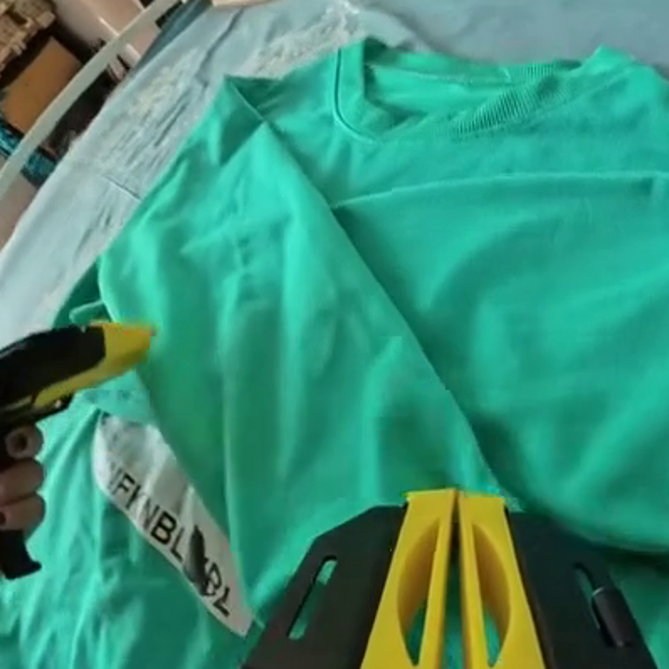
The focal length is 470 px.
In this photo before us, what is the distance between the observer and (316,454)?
0.790ft

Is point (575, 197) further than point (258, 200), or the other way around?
point (258, 200)

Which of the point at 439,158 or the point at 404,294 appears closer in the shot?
the point at 404,294

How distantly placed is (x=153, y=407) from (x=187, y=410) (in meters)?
0.030

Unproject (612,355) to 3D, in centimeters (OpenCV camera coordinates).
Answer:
(12.6, 0.3, 19.5)

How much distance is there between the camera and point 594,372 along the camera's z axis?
0.196 meters

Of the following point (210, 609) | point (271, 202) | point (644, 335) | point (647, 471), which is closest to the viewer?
point (647, 471)

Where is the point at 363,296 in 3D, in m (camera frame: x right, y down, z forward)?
(0.016, -0.022, 0.281)

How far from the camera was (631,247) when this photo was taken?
221 millimetres

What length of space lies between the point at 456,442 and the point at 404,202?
183 millimetres

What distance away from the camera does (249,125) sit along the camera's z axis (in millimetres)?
507

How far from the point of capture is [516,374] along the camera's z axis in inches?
8.55

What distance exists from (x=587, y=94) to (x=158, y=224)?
15.49 inches

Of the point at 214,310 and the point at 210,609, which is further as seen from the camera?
the point at 214,310

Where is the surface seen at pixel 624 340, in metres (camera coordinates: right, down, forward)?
(0.132, -0.005, 0.195)

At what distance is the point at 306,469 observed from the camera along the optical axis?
0.786ft

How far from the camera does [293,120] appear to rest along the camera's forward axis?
475mm

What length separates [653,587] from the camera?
0.464 ft

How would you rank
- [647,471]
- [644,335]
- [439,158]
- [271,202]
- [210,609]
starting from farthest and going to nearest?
1. [271,202]
2. [439,158]
3. [210,609]
4. [644,335]
5. [647,471]

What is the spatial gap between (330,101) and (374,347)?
1.016 ft

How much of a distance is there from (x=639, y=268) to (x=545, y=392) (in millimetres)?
85

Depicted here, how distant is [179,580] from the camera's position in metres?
0.280

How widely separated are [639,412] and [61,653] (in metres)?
0.462
